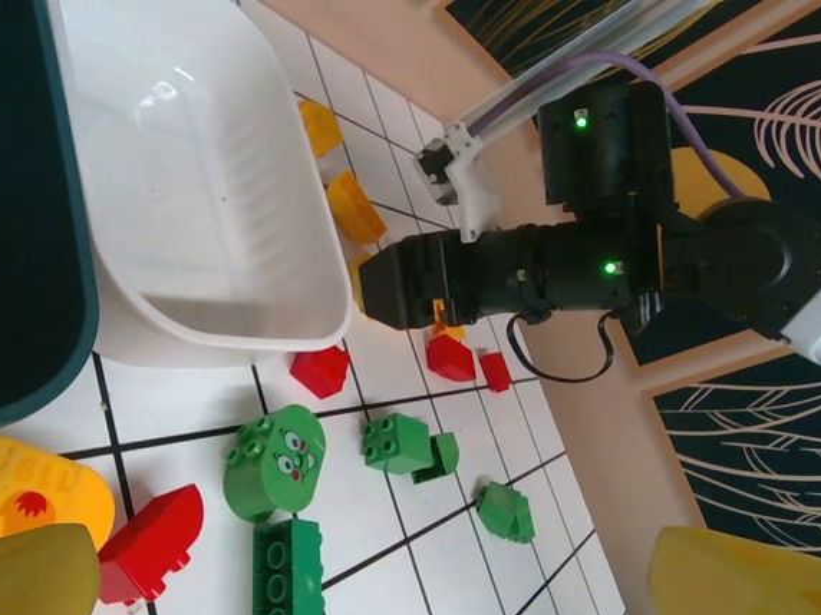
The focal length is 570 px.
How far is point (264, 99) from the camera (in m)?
0.39
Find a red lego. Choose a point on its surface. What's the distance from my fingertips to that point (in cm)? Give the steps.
Where the fingertips would meet: pixel (373, 553), depth ~ 9.4 cm
Red lego: pixel (145, 551), depth ~ 22.4 cm
Forward = object depth - fingertip depth = 22.4 - 9.4 = 13.0 cm
Right of the fingertips ~ -8.8 cm
Down from the fingertips ~ 4.7 cm
Straight-line distance = sqrt(forward**2 + right**2 + down**2) = sqrt(13.0**2 + (-8.8)**2 + 4.7**2) = 16.4 cm
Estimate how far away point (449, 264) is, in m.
0.37
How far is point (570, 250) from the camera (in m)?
0.34
